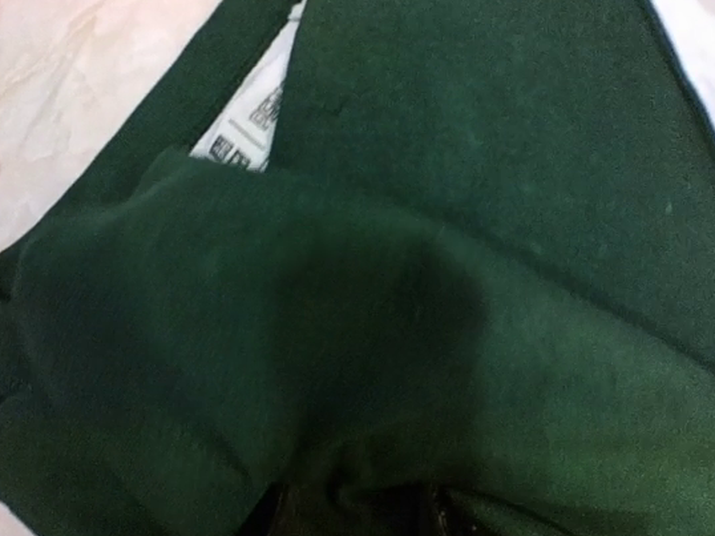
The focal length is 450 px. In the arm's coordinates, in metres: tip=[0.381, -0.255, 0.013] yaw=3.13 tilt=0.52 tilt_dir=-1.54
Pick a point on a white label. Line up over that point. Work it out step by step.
White label: at (251, 127)
Going straight down, the gripper lands at: (355, 506)
Gap right in the image ~ -0.028 m
Gap up in the image ~ 0.092 m
Image right, in the arm's axes = (cos(yaw), sin(yaw)) = (cos(3.13), sin(3.13)) = (-1.000, 0.012)
Image up, in the arm's axes = (-sin(yaw), cos(yaw)) = (-0.012, -1.000)
Move = gap right * image right + gap up * image up = -0.028 * (-1.000, 0.012) + 0.092 * (-0.012, -1.000) = (0.027, -0.092) m
New position = tip + move = (0.381, -0.255) + (0.027, -0.092) = (0.408, -0.347) m
Length of the move = sqrt(0.027**2 + (-0.092)**2) = 0.096 m
Lined up already (within 0.02 m)? 0.096 >= 0.02, so no
